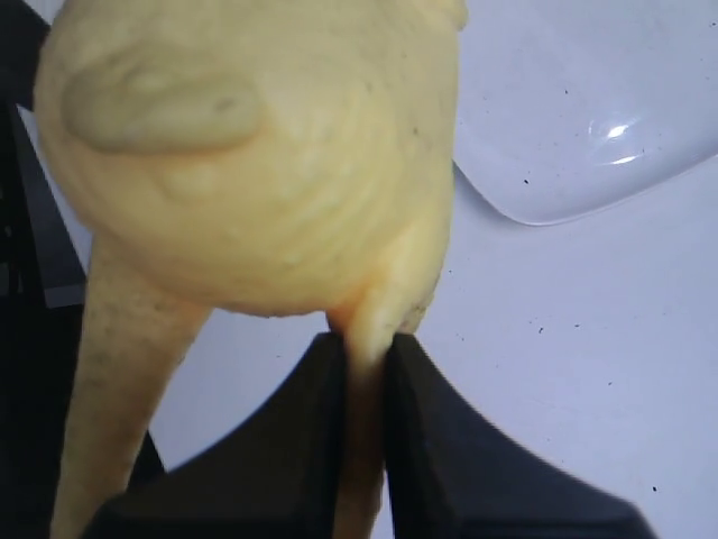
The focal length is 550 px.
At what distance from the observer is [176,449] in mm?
340

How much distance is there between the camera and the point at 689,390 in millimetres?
335

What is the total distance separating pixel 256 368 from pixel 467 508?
11.95 inches

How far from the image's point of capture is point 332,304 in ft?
0.352

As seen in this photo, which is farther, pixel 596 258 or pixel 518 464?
pixel 596 258

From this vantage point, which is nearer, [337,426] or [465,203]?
[337,426]

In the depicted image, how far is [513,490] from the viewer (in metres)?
0.060

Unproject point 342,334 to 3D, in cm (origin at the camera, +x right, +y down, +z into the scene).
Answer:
(-0.3, 1.8, 11.3)

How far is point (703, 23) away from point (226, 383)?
0.399 m

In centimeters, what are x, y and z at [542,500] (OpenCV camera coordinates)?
(1.9, 2.6, 5.7)

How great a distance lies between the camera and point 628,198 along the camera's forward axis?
14.09 inches

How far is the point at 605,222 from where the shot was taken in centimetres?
35.9

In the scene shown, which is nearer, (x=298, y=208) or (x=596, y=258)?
(x=298, y=208)

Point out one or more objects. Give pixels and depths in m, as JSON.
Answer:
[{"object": "plate", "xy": [583, 125], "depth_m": 0.367}]

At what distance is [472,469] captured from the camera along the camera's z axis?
6.6 centimetres

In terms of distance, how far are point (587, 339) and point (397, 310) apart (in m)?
0.274

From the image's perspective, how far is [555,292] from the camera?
0.352 metres
